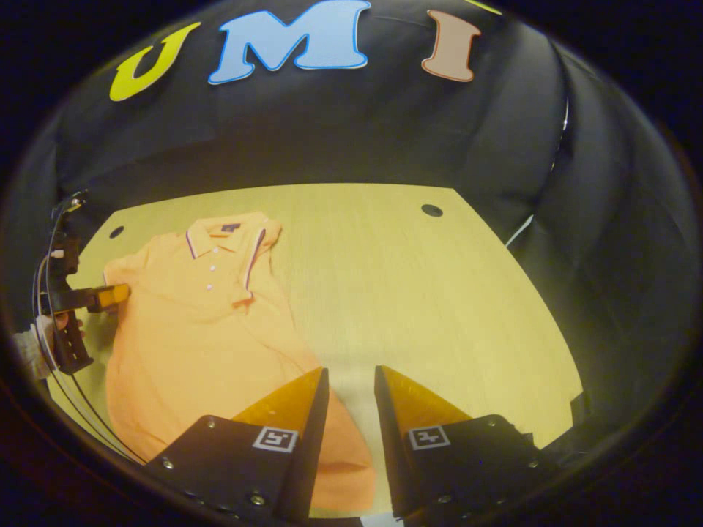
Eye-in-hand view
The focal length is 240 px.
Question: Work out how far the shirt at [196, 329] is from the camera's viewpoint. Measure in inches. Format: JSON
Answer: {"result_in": 10.3}

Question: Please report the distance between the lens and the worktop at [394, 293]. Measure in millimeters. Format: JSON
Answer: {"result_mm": 355}

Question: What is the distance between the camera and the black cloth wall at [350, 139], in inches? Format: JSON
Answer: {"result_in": 20.2}

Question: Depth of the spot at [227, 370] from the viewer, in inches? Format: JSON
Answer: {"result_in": 9.0}

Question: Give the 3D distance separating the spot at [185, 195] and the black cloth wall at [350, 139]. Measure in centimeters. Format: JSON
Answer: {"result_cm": 51.9}

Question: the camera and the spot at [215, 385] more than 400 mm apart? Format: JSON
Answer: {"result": false}

